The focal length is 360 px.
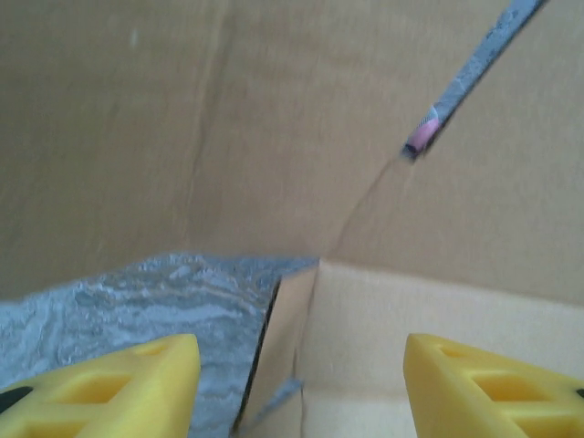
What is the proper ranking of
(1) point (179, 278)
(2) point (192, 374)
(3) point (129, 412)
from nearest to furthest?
(3) point (129, 412), (2) point (192, 374), (1) point (179, 278)

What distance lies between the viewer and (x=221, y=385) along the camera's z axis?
23.4cm

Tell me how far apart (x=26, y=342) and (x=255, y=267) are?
159 millimetres

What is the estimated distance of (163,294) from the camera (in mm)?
263

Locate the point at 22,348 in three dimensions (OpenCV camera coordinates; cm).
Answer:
(-17.5, 8.2, 22.6)

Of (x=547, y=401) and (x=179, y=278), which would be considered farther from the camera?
(x=179, y=278)

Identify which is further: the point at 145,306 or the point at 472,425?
the point at 145,306

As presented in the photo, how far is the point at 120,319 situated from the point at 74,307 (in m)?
0.033

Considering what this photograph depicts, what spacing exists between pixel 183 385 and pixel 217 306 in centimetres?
18.6

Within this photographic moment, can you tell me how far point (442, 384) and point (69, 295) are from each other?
0.262m

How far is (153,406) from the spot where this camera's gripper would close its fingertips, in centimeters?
3.8

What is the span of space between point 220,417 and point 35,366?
120mm

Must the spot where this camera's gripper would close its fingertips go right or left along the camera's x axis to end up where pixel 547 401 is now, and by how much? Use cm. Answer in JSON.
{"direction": "right", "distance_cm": 4.1}

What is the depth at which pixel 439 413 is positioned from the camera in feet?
0.236

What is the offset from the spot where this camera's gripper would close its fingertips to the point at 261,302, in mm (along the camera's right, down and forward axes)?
(-28, 28, 180)

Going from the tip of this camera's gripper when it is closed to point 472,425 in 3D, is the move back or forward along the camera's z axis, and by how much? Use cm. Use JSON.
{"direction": "back", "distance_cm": 3.4}

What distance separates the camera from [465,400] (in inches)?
2.40

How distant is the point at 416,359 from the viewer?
8.4 centimetres

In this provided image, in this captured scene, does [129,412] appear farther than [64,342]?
No

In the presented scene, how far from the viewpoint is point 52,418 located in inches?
2.27

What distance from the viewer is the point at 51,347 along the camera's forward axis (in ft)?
0.751

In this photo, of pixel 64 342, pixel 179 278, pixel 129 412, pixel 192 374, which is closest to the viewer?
pixel 129 412

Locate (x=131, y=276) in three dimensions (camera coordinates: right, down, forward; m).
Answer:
(-0.123, 0.043, 0.266)

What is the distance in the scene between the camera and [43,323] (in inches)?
9.30

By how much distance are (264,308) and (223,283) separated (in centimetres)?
3.8

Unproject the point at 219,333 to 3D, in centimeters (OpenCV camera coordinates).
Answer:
(-5.5, 8.1, 25.3)

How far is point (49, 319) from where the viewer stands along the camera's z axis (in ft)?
0.782
